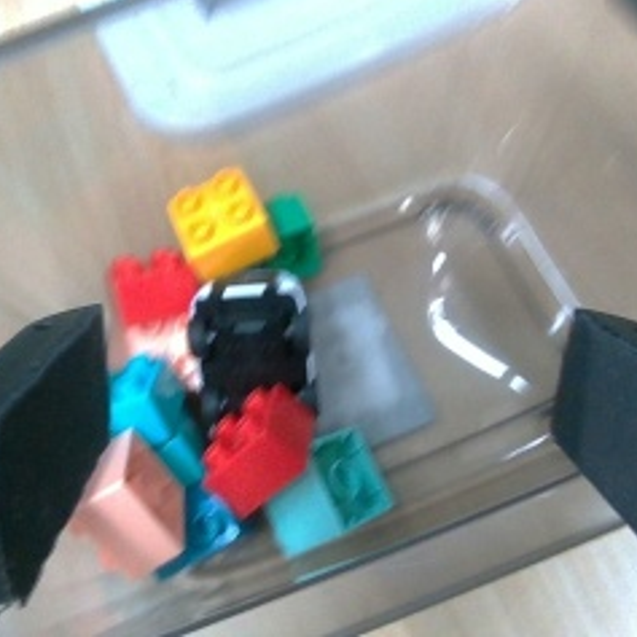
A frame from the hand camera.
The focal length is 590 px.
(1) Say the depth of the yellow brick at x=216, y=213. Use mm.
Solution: The camera is 217 mm from the yellow brick at x=216, y=213.
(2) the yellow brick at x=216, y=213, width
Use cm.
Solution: About 3.3 cm, judging by the image.
